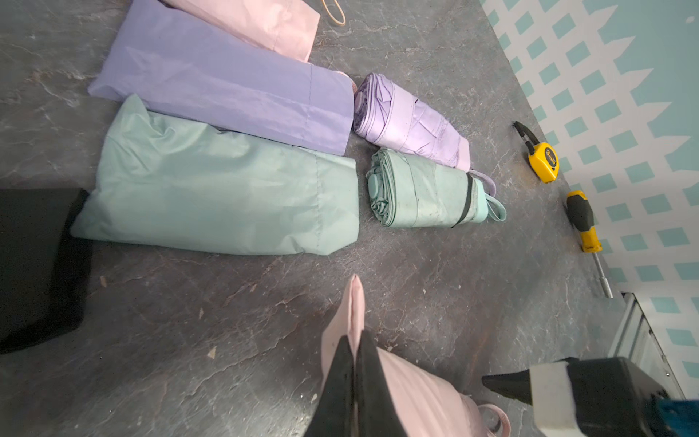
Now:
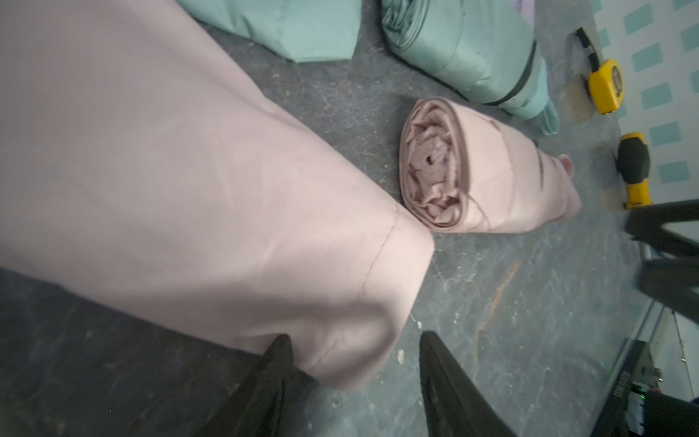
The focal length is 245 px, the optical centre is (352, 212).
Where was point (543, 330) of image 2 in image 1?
hidden
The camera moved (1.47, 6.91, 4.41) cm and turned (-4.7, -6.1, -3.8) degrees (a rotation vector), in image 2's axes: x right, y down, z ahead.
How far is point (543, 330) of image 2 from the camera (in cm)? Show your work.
Same point in image 1: hidden, so can't triangulate
Depth ≈ 21.5 cm
